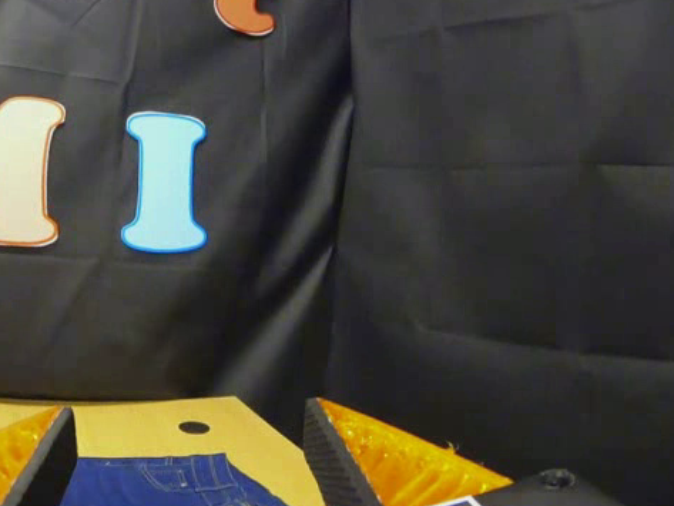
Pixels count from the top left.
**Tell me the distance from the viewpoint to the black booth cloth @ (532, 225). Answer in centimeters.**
The black booth cloth @ (532, 225) sits about 85.9 centimeters away.

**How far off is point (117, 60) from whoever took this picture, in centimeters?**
68.1 centimeters from the camera.

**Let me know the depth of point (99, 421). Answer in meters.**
Somewhere near 0.661 meters.

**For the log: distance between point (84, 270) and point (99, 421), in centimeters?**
They're about 31.2 centimeters apart.

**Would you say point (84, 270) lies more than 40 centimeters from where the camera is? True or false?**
true

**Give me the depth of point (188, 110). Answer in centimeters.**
Roughly 79.4 centimeters.

